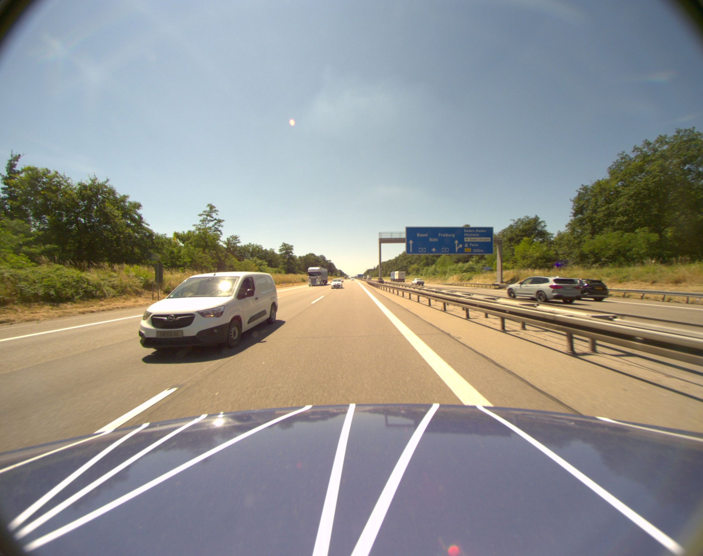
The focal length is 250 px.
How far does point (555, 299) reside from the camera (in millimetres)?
14336

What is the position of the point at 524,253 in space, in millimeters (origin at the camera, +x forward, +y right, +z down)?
(50590, 35250, -5628)

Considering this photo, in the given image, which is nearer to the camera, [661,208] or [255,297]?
[255,297]

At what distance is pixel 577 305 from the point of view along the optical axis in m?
14.8

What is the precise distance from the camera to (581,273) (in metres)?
28.9

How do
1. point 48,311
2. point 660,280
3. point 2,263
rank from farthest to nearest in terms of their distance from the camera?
point 660,280, point 2,263, point 48,311

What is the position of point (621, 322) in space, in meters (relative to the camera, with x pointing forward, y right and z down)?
(9.00, 9.79, 1.53)

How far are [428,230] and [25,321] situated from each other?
134 feet

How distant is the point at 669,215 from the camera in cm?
2887

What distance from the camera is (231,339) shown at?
5.55 m

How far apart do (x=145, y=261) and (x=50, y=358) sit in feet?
110

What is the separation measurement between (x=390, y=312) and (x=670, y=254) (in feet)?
121

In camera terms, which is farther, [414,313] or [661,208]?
[661,208]

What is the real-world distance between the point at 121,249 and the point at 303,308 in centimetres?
2380

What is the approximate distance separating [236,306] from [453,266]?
76.7 m

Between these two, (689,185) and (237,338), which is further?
(689,185)

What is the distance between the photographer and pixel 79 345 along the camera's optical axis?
6864mm

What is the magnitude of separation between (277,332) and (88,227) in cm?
2848

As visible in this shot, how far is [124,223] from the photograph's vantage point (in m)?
25.6

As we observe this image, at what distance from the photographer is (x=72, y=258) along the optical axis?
21.0m

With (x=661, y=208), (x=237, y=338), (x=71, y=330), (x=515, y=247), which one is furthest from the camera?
(x=515, y=247)

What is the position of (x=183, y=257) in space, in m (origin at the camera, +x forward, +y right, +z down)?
(34.86, -23.91, -3.26)

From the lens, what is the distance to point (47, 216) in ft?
78.4
